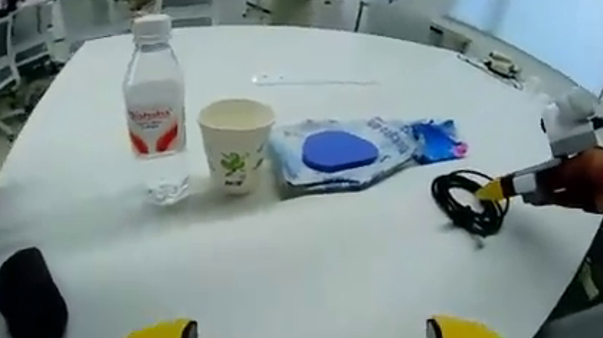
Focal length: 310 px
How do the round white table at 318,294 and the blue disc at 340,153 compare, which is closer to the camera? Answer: The round white table sits closer.
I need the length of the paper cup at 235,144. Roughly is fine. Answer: 10 centimetres end to end.
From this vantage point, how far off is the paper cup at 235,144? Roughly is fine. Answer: 26 centimetres, roughly.
